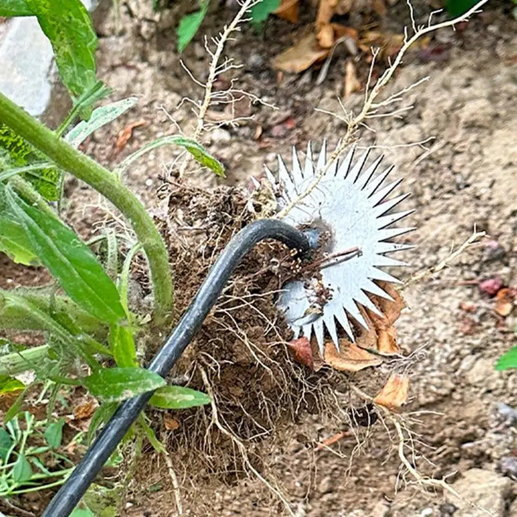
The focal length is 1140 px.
From where the camera sits, does the green leaf at (68, 262) lie nearer than the dry brown leaf at (382, 324)?

Yes.

Is the uprooted weed out past 0.3m from the camera?

Yes.

Report the depth value at the weeding tool. Roughly is fine.

0.44m.

Which object lies further away from the lens, the surface at (498, 117) or the surface at (340, 324)?

The surface at (498, 117).

Is the surface at (312, 291) less than 0.3m out from the lens?

No.

Find out if the surface at (6, 205) is farther than 0.28m from the camera

Yes.

Between the uprooted weed at (238, 342) and the weeding tool at (344, 240), how far is it? Roughly is fine.

0.06m.

